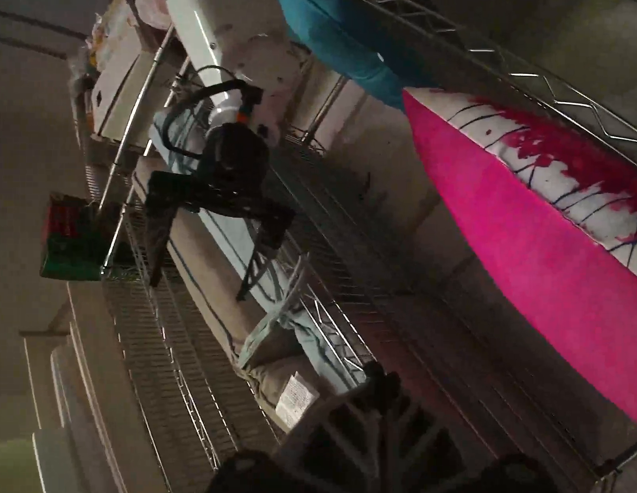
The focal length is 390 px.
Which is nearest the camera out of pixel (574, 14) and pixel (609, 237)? Pixel (609, 237).
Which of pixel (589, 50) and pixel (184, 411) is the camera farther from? Pixel (184, 411).
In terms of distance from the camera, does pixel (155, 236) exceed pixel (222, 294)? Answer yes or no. No.
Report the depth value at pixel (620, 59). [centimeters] 69.1 centimetres.
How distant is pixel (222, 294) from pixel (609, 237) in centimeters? 61.8 centimetres.
